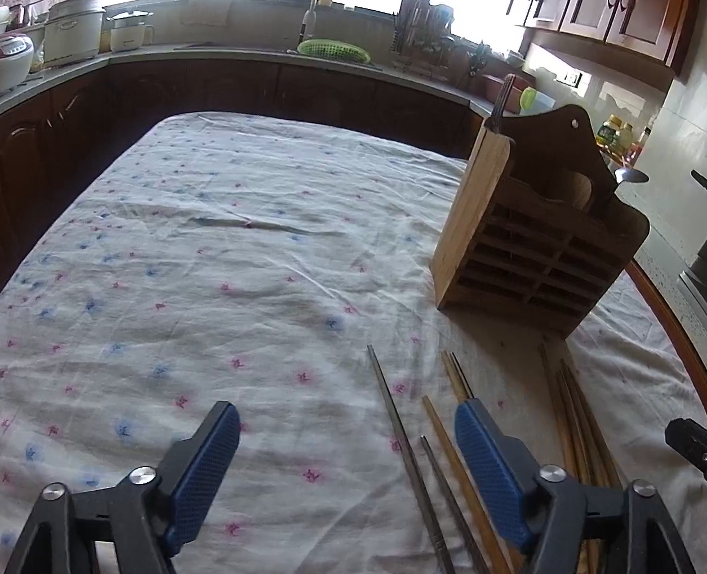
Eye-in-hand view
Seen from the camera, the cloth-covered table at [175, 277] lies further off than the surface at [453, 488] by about 6 centimetres.
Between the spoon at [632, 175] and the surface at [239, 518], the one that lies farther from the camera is the spoon at [632, 175].
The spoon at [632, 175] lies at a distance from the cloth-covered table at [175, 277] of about 38 centimetres.
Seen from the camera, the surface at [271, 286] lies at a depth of 24 centimetres.
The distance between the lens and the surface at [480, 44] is 127 centimetres.
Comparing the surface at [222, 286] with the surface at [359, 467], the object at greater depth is the surface at [222, 286].
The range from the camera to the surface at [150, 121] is 108 centimetres.
